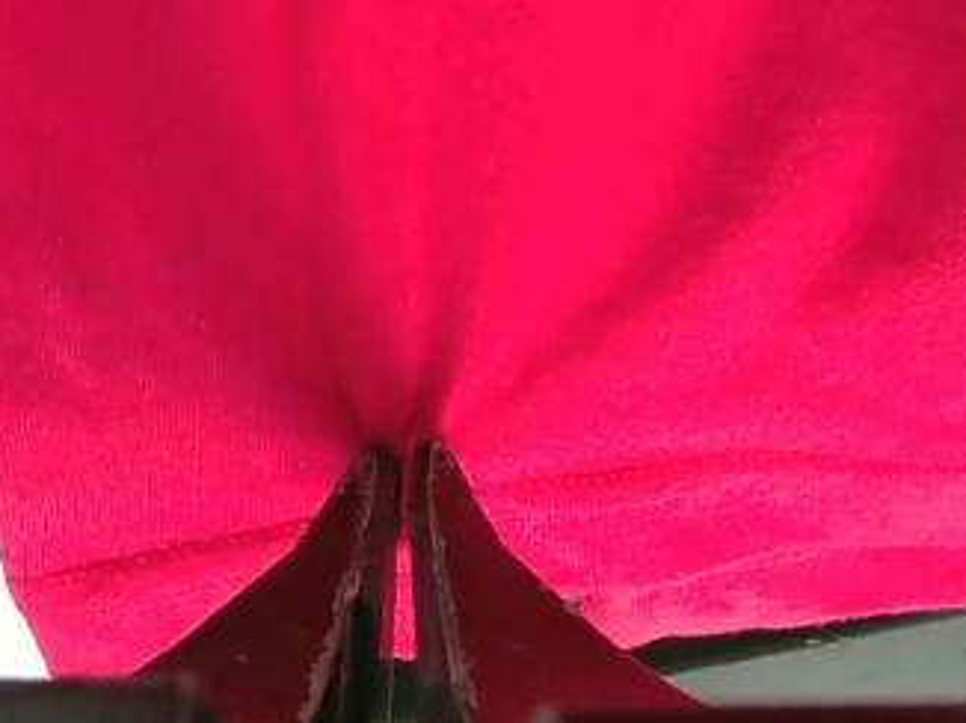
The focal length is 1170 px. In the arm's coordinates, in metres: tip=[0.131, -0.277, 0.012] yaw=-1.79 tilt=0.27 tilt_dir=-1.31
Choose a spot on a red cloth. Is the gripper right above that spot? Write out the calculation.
Red cloth: pixel (739, 78)
Going straight down, the gripper lands at: (387, 447)
Offset right in the image ~ 0.039 m
Offset up in the image ~ 0.051 m
Image right, in the arm's axes = (cos(yaw), sin(yaw)) = (cos(-1.79), sin(-1.79)) = (-0.217, -0.976)
Image up, in the arm's axes = (-sin(yaw), cos(yaw)) = (0.976, -0.217)
Move = offset right * image right + offset up * image up = 0.039 * (-0.217, -0.976) + 0.051 * (0.976, -0.217) = (0.041, -0.049) m
Goal = tip + move = (0.131, -0.277) + (0.041, -0.049) = (0.172, -0.326) m
Distance to move = sqrt(0.041**2 + (-0.049)**2) = 0.064 m
Lined up (within 0.02 m)? 0.064 >= 0.02, so no
